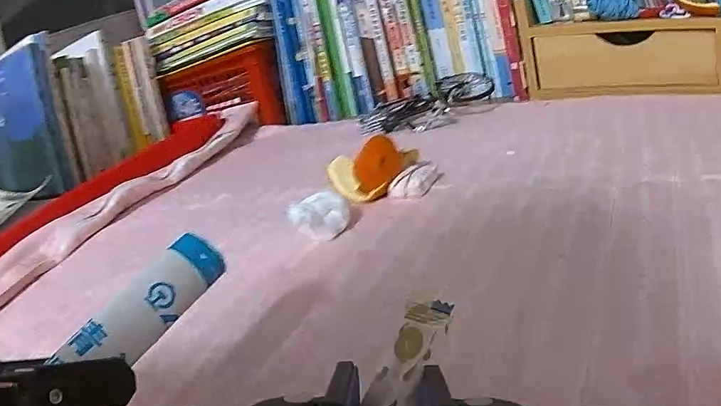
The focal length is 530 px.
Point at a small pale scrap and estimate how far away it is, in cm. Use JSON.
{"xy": [415, 183], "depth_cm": 40.6}
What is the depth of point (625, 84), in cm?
57.9
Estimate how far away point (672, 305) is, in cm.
22.4
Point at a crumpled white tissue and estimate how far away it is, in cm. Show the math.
Location: (322, 215)
Edges: (297, 228), (350, 203)
Span in the image = sqrt((350 - 297)**2 + (228 - 203)**2) = 59 px
True span ~ 4.1 cm
Distance from the camera = focal length * true span / span in the image = 530 * 4.1 / 59 = 36.8 cm
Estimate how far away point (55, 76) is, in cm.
59.6
